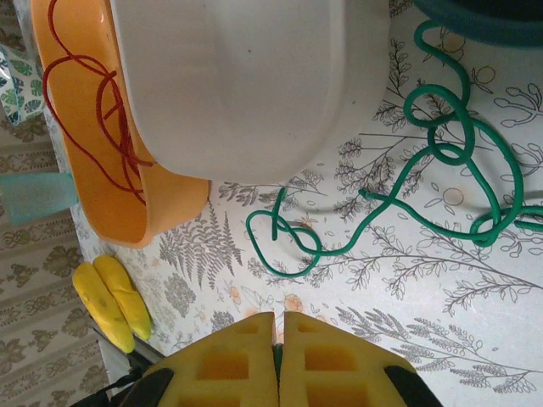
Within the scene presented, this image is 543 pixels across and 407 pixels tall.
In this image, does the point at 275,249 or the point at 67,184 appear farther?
the point at 67,184

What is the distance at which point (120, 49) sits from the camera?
0.680 feet

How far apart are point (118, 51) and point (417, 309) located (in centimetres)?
24.0

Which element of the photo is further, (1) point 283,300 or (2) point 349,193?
(1) point 283,300

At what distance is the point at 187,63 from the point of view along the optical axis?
0.773 feet

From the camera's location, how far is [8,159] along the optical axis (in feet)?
2.02

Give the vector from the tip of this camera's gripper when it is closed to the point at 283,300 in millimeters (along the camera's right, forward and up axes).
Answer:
(7, 169, -41)

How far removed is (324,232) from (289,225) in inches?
1.17

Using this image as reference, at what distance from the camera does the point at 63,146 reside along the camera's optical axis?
1.817 ft

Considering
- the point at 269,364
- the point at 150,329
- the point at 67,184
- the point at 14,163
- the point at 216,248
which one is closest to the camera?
the point at 269,364

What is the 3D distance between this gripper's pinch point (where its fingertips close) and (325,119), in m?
0.07

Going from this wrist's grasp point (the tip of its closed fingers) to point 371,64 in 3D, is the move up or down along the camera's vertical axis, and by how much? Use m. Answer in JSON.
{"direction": "up", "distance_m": 0.092}

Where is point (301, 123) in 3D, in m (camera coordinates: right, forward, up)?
(0.017, 0.205, 0.049)

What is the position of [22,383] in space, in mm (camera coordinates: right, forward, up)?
(-488, 637, -350)

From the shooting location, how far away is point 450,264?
0.17m

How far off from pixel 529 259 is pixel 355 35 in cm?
12.1

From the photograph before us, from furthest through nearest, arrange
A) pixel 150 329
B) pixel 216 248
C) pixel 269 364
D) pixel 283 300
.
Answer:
pixel 150 329, pixel 216 248, pixel 283 300, pixel 269 364

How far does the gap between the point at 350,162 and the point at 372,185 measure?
1.8 cm

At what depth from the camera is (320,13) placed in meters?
0.18

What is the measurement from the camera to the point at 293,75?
20.0 cm

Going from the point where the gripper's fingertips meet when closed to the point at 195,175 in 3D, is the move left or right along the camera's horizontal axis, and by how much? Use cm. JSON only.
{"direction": "left", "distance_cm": 4.5}

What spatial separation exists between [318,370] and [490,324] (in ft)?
0.43

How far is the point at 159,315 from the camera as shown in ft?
1.45

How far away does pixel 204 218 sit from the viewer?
0.31m

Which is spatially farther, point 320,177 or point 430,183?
point 320,177

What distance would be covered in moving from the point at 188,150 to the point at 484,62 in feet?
0.54

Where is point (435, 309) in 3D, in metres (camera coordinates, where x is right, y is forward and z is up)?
(0.087, 0.178, -0.058)
